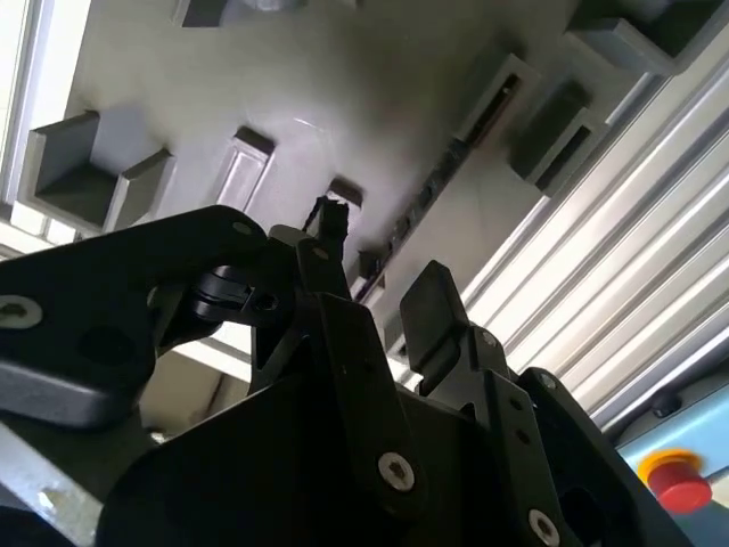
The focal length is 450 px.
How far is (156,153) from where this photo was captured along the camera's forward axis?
202 mm

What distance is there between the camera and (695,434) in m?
0.256

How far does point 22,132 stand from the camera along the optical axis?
0.685 feet

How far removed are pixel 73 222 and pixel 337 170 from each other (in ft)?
0.373

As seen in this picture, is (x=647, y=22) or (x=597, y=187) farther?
(x=597, y=187)

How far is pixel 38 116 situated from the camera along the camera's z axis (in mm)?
205

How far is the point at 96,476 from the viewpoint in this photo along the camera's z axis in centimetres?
5.6

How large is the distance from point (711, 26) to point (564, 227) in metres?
0.100

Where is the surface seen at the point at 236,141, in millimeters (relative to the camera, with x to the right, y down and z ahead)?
(-55, -56, 194)

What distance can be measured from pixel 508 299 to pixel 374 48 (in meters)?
0.148

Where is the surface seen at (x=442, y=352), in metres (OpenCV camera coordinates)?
(0.022, 0.022, 0.123)

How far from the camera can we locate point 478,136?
17.8cm

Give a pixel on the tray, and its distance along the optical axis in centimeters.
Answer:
[341,104], 19.3 centimeters

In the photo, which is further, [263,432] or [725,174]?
[725,174]

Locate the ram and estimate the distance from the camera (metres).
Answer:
[427,195], 0.209 metres

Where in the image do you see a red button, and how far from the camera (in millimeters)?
(681,480), 251 millimeters

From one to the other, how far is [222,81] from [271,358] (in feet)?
0.459

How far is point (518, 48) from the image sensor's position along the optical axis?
18.2cm

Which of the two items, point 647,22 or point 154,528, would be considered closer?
point 154,528

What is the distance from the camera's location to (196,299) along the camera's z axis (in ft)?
0.316
